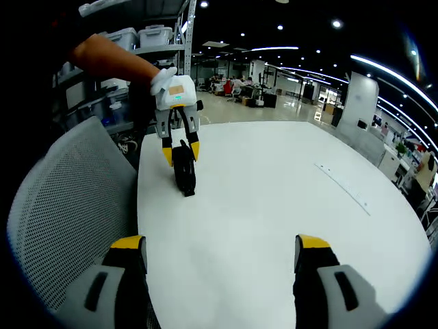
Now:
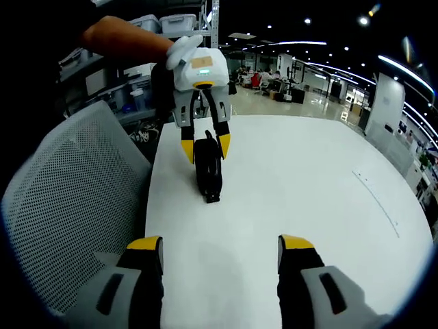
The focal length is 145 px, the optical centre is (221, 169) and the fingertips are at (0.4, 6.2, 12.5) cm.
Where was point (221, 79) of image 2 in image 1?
[190, 101]
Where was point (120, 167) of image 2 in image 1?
[112, 174]
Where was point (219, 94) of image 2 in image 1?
[189, 110]
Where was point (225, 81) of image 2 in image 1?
[193, 102]
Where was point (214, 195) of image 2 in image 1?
[190, 189]
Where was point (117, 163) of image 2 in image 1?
[109, 171]
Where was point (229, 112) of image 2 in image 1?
[198, 123]
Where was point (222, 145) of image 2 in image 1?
[194, 150]
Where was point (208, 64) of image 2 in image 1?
[180, 91]
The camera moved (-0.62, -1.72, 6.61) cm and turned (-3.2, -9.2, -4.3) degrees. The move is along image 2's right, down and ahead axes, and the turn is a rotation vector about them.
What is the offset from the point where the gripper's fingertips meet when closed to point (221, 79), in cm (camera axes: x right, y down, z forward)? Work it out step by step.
In image 1: (190, 101)
Lens distortion: too large to triangulate
Depth ≈ 16.2 cm
Right of the camera ≈ 0.0 cm
Down from the camera ≈ -11.6 cm
Offset = (right, down, depth) − fingertips = (0.0, -11.6, 16.2) − (0.4, 6.2, 12.5) = (-0.4, -17.8, 3.7) cm
Is that point where the fingertips would close? no
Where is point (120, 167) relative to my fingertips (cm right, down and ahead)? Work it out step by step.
In image 1: (112, 174)
Lens distortion: too large to triangulate
Depth ≈ 23.6 cm
Right of the camera ≈ -19.9 cm
Down from the camera ≈ -0.3 cm
Offset = (right, down, depth) − fingertips = (-19.9, -0.3, 23.6) − (0.4, 6.2, 12.5) = (-20.3, -6.5, 11.1) cm
Is that point where the fingertips would close? no
